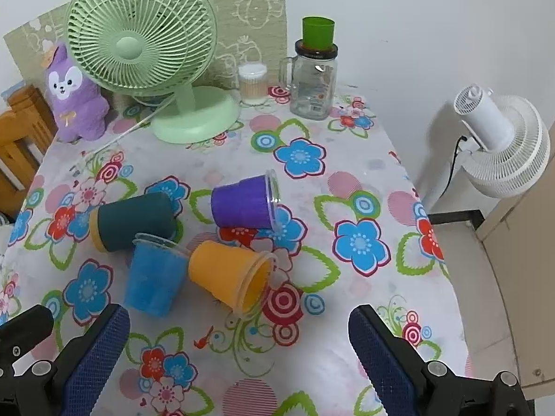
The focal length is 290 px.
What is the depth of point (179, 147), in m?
0.493
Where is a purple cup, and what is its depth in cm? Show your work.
Pixel: (247, 202)
Edge pixels: (211, 196), (279, 200)
Size in the image = √((279 − 211)² + (200 − 196)²) = 68 px
Real size ≈ 8.5 cm
Depth = focal length × real size / size in the image = 290 × 8.5 / 68 = 36.2 cm
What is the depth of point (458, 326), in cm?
27.9
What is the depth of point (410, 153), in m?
0.770
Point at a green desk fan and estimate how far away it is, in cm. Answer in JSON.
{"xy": [143, 23], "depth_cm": 26.8}
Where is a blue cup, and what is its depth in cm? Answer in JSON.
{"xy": [159, 268], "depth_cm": 30.0}
